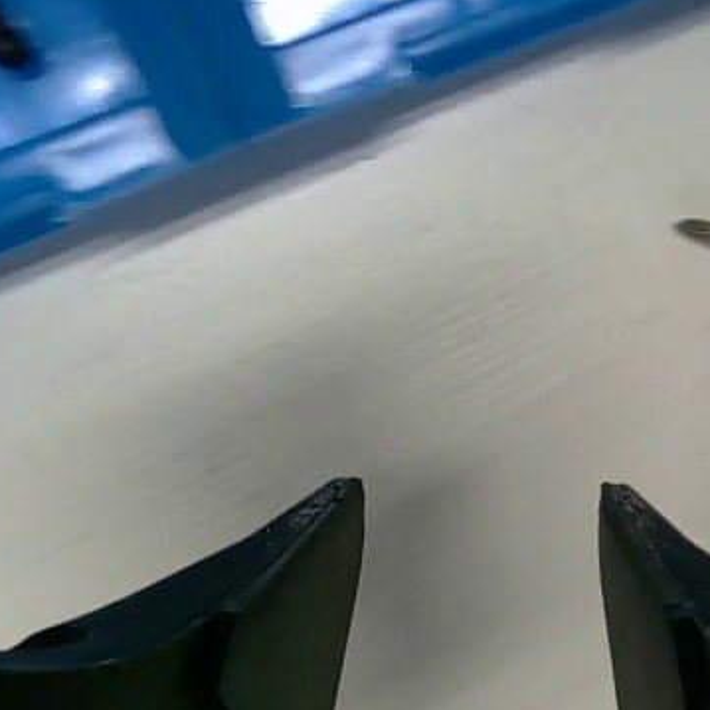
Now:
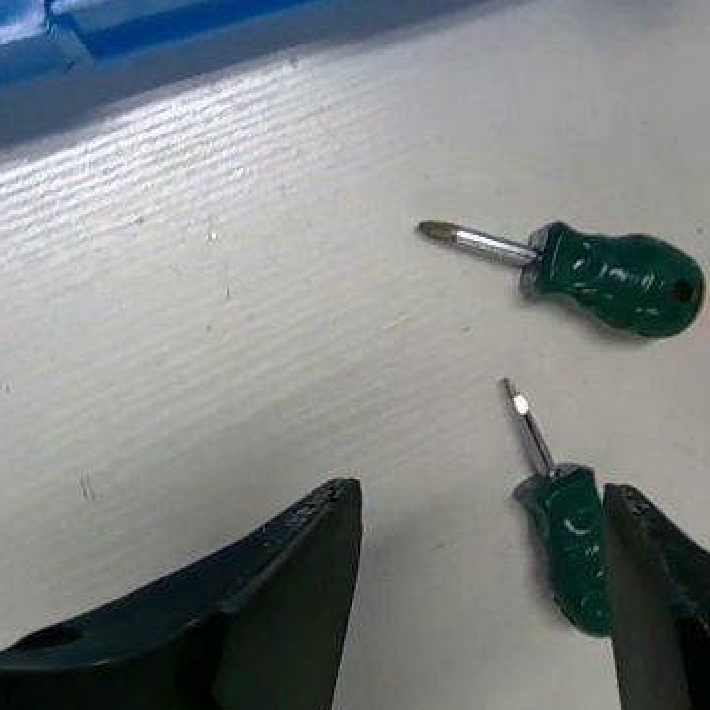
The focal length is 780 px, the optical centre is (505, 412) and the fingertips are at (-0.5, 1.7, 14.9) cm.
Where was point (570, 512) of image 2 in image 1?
out of view
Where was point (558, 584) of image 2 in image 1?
out of view
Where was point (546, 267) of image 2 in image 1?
out of view
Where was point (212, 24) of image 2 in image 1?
[516, 41]
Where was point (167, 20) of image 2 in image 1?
[483, 45]
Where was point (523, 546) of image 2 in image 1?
out of view
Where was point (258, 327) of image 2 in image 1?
[522, 323]
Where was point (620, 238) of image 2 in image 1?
out of view
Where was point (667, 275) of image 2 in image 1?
out of view
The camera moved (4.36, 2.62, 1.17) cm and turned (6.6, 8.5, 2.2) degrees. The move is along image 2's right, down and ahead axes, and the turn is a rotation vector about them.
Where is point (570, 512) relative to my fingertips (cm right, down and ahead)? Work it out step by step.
Same point in image 1: out of view, so can't triangulate
Depth by eye ≈ 26.2 cm
Right of the camera = (x − centre x) × depth / focal length = (570 − 505) × 26.2 / 780 = 2.2 cm
Down from the camera = (y − centre y) × depth / focal length = (512 − 412) × 26.2 / 780 = 3.4 cm
Offset = (right, down, depth) − fingertips = (2.2, 3.4, 26.2) − (-0.5, 1.7, 14.9) = (2.7, 1.7, 11.3) cm
Between the fingers? no
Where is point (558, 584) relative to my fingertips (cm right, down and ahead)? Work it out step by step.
Same point in image 1: out of view, so can't triangulate
Depth by eye ≈ 26.7 cm
Right of the camera = (x − centre x) × depth / focal length = (558 − 505) × 26.7 / 780 = 1.8 cm
Down from the camera = (y − centre y) × depth / focal length = (584 − 412) × 26.7 / 780 = 5.9 cm
Offset = (right, down, depth) − fingertips = (1.8, 5.9, 26.7) − (-0.5, 1.7, 14.9) = (2.3, 4.2, 11.8) cm
Between the fingers? no
